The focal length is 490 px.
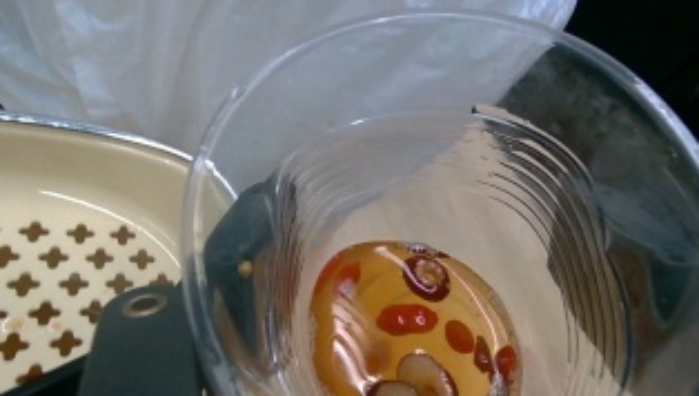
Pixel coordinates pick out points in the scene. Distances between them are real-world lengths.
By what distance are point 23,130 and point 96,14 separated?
0.042 metres

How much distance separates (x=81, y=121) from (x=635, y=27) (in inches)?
69.10

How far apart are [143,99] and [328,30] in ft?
0.234

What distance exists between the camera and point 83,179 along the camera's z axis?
0.167m

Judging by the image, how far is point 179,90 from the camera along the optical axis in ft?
0.529

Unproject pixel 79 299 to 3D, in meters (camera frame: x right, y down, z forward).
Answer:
(-0.082, 0.031, 0.154)

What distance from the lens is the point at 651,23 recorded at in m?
1.472

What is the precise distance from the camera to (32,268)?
0.154 metres

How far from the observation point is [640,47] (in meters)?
1.513

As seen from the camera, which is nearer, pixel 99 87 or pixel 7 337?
pixel 7 337

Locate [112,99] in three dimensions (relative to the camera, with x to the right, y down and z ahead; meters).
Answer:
(-0.078, -0.033, 0.164)

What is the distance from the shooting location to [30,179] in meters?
0.163

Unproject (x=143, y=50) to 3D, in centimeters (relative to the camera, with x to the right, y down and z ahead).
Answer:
(-6.4, -4.6, 15.3)

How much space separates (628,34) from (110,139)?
1.754m

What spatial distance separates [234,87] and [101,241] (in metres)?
0.069

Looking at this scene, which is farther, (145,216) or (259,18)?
(145,216)

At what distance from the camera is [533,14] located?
16.3 centimetres

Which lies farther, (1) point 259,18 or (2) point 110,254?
(2) point 110,254

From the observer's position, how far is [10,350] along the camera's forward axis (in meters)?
0.139

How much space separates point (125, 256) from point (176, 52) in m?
0.070

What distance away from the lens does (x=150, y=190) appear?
17.2cm
